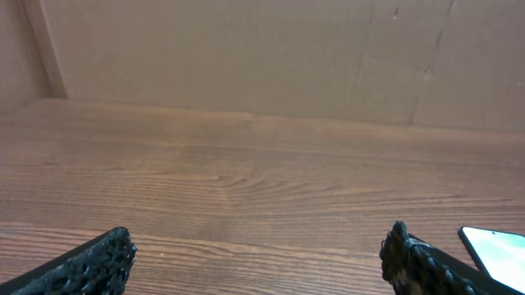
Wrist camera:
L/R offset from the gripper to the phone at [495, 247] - 268 millimeters right.
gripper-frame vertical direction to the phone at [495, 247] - Down.
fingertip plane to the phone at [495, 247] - 153 millimeters.
